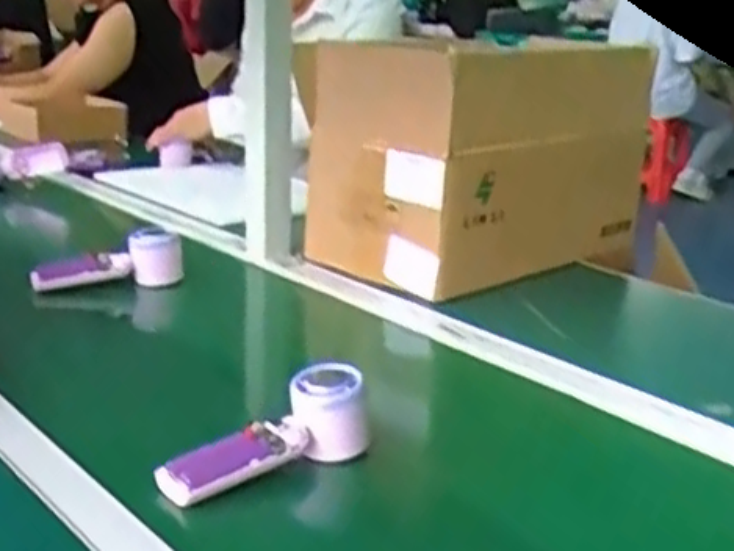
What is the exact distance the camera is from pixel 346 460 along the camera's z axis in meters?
0.748

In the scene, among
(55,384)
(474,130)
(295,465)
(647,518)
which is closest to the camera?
(295,465)

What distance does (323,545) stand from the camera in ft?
2.456

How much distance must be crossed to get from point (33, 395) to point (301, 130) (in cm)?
43.6

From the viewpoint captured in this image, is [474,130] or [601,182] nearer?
[474,130]

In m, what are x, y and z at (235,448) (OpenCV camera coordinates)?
(-0.091, 0.120, 0.702)

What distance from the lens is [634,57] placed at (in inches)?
49.42

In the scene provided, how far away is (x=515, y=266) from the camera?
116.5 centimetres

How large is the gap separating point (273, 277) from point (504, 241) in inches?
11.69

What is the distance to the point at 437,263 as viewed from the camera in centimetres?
108.3

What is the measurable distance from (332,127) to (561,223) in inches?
11.44

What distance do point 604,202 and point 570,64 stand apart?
19.4 centimetres

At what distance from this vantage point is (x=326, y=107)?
117.6 cm

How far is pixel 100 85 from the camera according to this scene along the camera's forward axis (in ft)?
6.931

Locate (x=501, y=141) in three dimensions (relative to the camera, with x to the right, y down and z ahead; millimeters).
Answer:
(144, -143, 1093)

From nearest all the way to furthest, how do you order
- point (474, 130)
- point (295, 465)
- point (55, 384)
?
point (295, 465) → point (474, 130) → point (55, 384)

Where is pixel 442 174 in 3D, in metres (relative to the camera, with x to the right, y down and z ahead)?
(0.077, -0.104, 1.047)

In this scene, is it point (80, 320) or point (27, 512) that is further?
point (80, 320)

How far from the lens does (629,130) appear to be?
4.159ft

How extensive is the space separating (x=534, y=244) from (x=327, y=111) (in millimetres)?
284

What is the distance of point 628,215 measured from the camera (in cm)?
133.2

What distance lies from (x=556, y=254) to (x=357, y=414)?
1.778 feet

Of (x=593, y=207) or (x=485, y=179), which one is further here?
(x=593, y=207)
